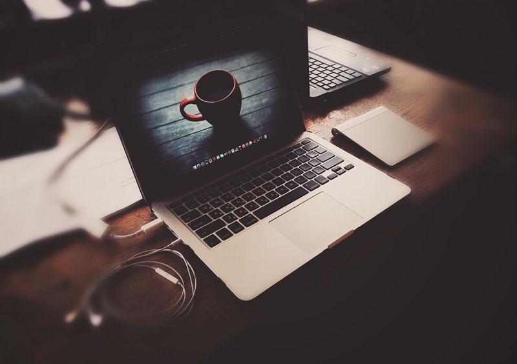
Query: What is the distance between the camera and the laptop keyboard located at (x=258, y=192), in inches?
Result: 22.6 in.
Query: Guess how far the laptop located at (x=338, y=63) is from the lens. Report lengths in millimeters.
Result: 846 mm.
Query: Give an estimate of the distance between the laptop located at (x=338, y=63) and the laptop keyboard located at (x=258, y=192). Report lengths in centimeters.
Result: 41.7 cm.
